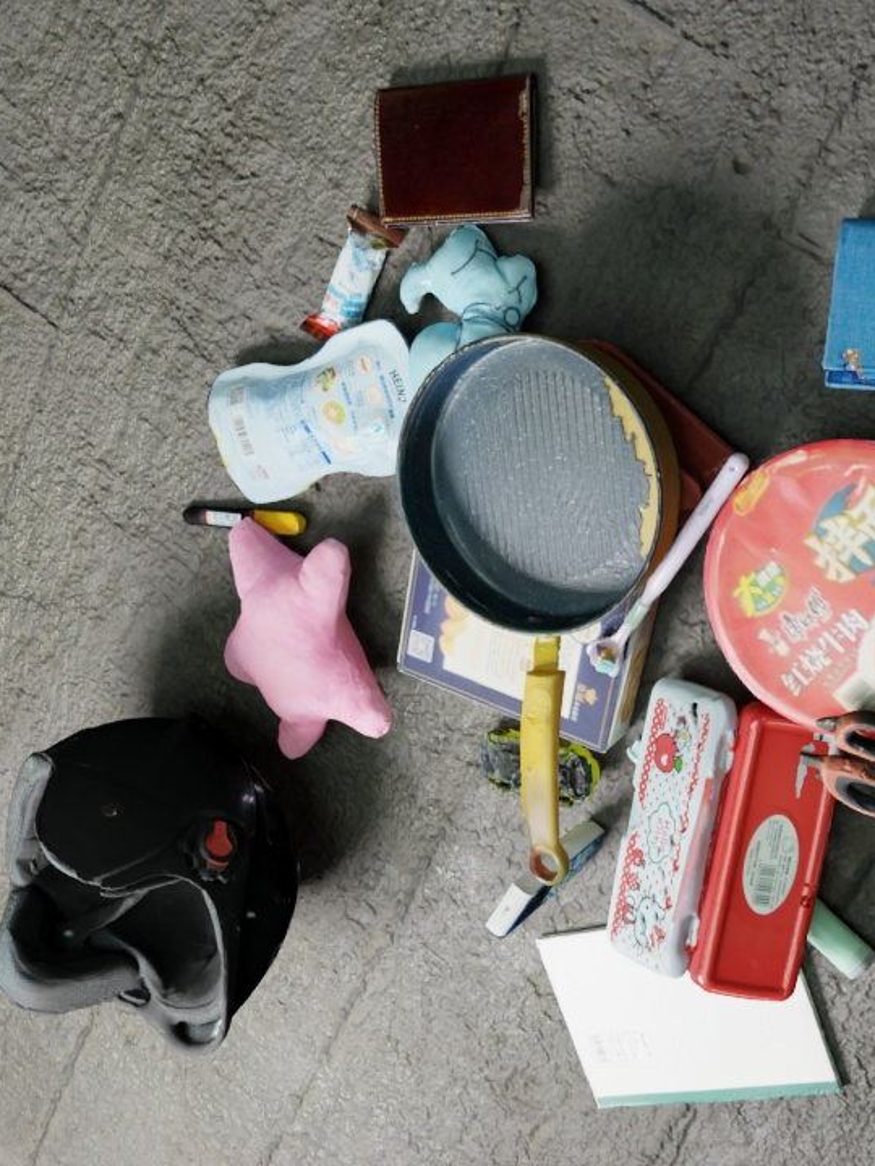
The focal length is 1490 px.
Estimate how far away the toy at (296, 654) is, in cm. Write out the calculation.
Endpoints: (243, 519), (305, 754)
True span ≈ 19.1 cm
Span in pixels = √((305 - 243)² + (754 - 519)²) = 243 px
Distance from the camera = focal length · true span / span in pixels = 1490 · 19.1 / 243 = 117.1 cm
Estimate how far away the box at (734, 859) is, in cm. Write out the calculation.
Endpoints: (756, 702), (707, 992)
True span ≈ 20.0 cm
Span in pixels = √((756 - 707)² + (992 - 702)²) = 294 px
Distance from the camera = focal length · true span / span in pixels = 1490 · 20.0 / 294 = 101.4 cm
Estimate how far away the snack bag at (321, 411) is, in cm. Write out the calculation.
Endpoints: (217, 449), (411, 384)
True span ≈ 15.3 cm
Span in pixels = √((411 - 217)² + (449 - 384)²) = 205 px
Distance from the camera = focal length · true span / span in pixels = 1490 · 15.3 / 205 = 111.2 cm
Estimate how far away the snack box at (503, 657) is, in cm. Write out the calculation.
Endpoints: (400, 629), (638, 685)
True span ≈ 17.6 cm
Span in pixels = √((638 - 400)² + (685 - 629)²) = 244 px
Distance from the camera = focal length · true span / span in pixels = 1490 · 17.6 / 244 = 107.5 cm
